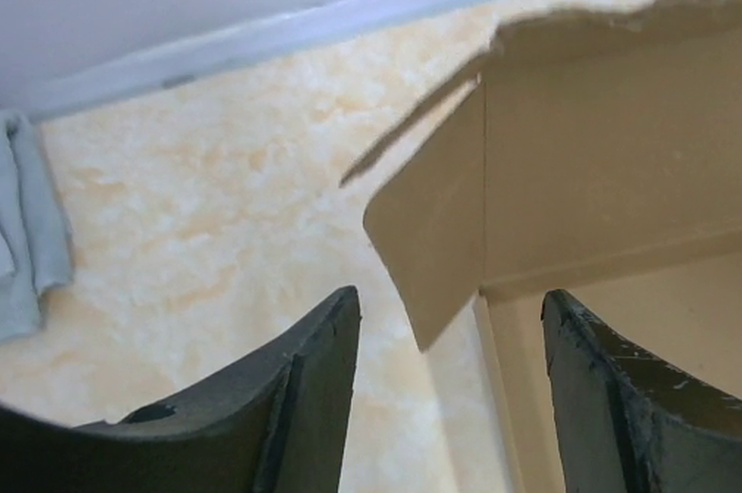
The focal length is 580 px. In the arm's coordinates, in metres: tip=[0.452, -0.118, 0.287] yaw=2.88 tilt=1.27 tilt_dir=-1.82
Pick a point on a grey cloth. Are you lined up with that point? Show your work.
Grey cloth: pixel (13, 231)
Spot straight below the gripper: (478, 410)
Gap right in the picture: about -0.331 m
Gap up in the picture: about 0.119 m
Picture right, in the arm's axes = (cos(yaw), sin(yaw)) = (cos(2.88), sin(2.88)) = (-0.966, 0.259)
Picture up, in the arm's axes = (-sin(yaw), cos(yaw)) = (-0.259, -0.966)
Move = gap right * picture right + gap up * picture up = -0.331 * (-0.966, 0.259) + 0.119 * (-0.259, -0.966) = (0.289, -0.201) m
Target = tip + move = (0.452, -0.118) + (0.289, -0.201) = (0.741, -0.319) m
Distance to move = sqrt(0.289^2 + (-0.201)^2) = 0.352 m
Lined up (within 0.02 m)? 0.352 >= 0.02, so no
